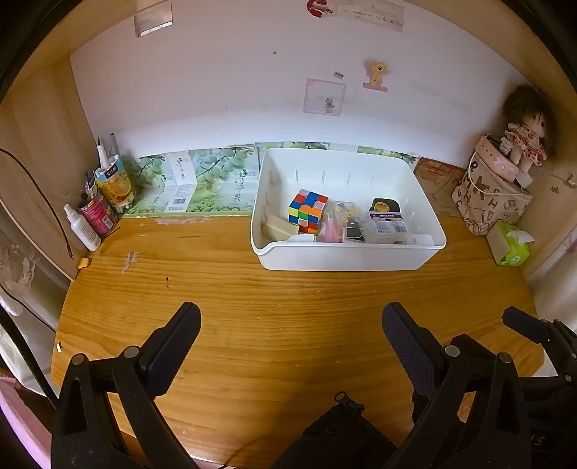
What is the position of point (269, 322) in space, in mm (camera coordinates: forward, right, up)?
(309, -28, -118)

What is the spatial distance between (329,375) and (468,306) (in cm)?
30.3

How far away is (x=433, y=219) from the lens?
1.081ft

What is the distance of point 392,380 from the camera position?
25.0 cm

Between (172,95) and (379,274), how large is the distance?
20.03 inches

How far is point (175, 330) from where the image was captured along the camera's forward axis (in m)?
0.079

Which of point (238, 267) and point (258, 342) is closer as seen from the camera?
point (258, 342)

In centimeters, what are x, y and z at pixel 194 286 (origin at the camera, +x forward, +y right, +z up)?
(33.9, -15.5, -7.5)

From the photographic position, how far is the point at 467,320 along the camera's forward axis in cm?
29.4

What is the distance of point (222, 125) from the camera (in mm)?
381

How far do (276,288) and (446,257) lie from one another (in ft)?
1.163

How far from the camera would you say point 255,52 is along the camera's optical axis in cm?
26.9

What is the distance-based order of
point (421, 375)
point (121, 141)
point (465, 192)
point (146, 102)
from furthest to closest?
point (465, 192) → point (121, 141) → point (146, 102) → point (421, 375)

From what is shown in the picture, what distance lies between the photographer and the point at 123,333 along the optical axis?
0.907ft

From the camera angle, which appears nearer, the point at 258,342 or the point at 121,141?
the point at 258,342

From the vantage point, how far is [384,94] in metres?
0.320

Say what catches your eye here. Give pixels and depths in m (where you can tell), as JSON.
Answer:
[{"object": "clear labelled box", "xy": [388, 226]}, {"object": "tissue pack", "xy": [510, 244]}, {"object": "pink case", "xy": [331, 231], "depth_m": 0.381}, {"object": "colour cube", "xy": [307, 210], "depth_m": 0.366}, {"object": "white bin", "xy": [346, 258], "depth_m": 0.318}, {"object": "counter", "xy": [289, 318], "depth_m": 0.314}]

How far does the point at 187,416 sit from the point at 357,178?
1.827 feet
